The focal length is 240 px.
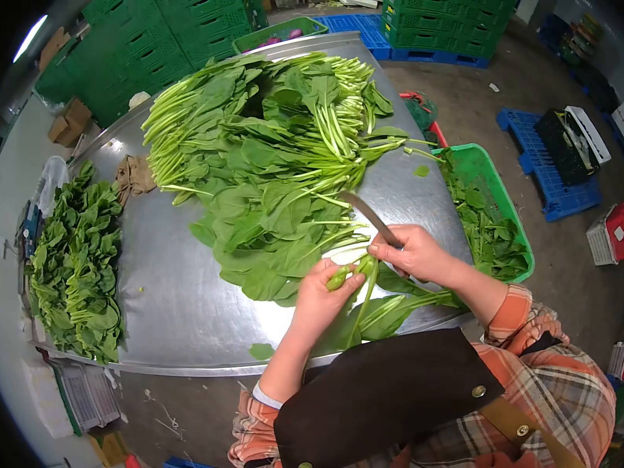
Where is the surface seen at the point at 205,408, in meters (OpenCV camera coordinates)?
(-0.781, 1.213, 1.226)

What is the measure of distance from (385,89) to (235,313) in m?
0.78

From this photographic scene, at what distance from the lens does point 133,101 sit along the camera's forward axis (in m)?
1.37

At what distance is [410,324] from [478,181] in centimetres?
82.9

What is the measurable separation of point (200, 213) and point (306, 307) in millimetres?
464

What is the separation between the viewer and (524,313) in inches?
8.67

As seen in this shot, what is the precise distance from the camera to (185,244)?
0.59 meters

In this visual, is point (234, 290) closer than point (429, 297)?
No

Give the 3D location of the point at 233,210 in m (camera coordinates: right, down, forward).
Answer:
(-0.177, -0.053, 0.522)

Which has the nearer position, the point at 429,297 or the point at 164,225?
the point at 429,297

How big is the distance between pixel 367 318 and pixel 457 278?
237 millimetres

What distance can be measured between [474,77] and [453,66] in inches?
9.54

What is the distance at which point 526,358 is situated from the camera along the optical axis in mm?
159

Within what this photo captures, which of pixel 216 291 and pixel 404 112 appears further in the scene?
pixel 404 112

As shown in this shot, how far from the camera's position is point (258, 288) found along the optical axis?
1.589 feet

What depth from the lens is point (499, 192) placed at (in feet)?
2.47

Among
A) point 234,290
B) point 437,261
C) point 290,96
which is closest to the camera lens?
point 437,261

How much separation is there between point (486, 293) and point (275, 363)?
1.005ft

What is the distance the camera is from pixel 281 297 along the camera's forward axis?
503mm

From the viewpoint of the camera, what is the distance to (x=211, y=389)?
3.852 ft

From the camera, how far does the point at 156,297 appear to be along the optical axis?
56.4 centimetres

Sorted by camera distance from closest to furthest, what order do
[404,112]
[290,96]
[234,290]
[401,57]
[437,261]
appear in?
[437,261]
[290,96]
[234,290]
[404,112]
[401,57]

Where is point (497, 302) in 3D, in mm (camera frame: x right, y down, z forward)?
(260, 97, 254)
